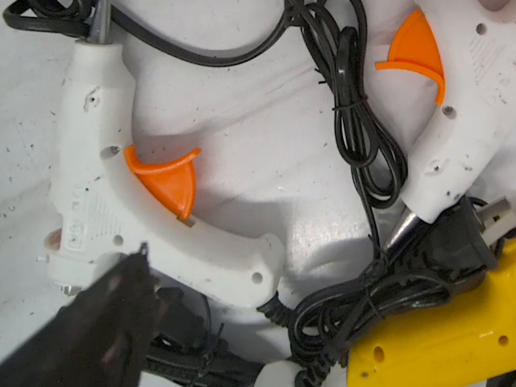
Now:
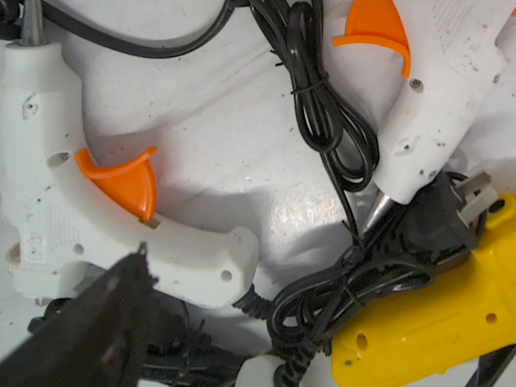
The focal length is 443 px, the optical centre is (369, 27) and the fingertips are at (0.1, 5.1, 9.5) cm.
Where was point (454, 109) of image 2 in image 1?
[482, 137]
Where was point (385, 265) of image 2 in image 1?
[407, 280]
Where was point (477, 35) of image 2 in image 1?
[508, 71]
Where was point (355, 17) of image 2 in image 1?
[398, 45]
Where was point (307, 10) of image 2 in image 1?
[353, 34]
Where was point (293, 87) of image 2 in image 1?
[335, 104]
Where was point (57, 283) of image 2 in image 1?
[91, 273]
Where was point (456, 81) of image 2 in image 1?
[486, 111]
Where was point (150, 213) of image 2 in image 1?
[187, 212]
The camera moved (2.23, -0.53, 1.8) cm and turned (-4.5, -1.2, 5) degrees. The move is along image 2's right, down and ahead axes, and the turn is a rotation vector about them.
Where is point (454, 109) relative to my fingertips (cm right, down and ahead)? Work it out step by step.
Same point in image 1: (482, 137)
Lens distortion: small
Without the rotation = (482, 137) rotated by (4.5, 1.2, -5) degrees = (498, 91)
Shift in x = 498 - 454 = 44 px
Pixels from centre = 498 - 369 = 129 px
Depth = (focal length × move right - pixels from centre × move ahead) / shift = (443 × 2.23 - 129 × 1.8) / 44 = (987.89 - 232.2) / 44 = 755.69 / 44 = 17.2 cm
Right of the camera ≈ 3.3 cm
Down from the camera ≈ 3.0 cm
Offset = (right, down, depth) - fingertips = (3.3, 3.0, 17.2) - (0.1, 5.1, 9.5) = (3.2, -2.1, 7.7) cm
Is that point where the fingertips would close? no
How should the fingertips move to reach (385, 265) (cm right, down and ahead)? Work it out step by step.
Same point in image 1: (407, 280)
Lens distortion: small
Without the rotation = (407, 280) rotated by (4.5, 1.2, -5) degrees = (434, 232)
Shift in x = 434 - 385 = 49 px
Pixels from centre = 434 - 369 = 65 px
Depth = (focal length × move right - pixels from centre × move ahead) / shift = (443 × 2.23 - 65 × 1.8) / 49 = (987.89 - 117) / 49 = 870.89 / 49 = 17.8 cm
Right of the camera ≈ 0.7 cm
Down from the camera ≈ 9.0 cm
Offset = (right, down, depth) - fingertips = (0.7, 9.0, 17.8) - (0.1, 5.1, 9.5) = (0.6, 3.9, 8.3) cm
Is that point where the fingertips would close? no
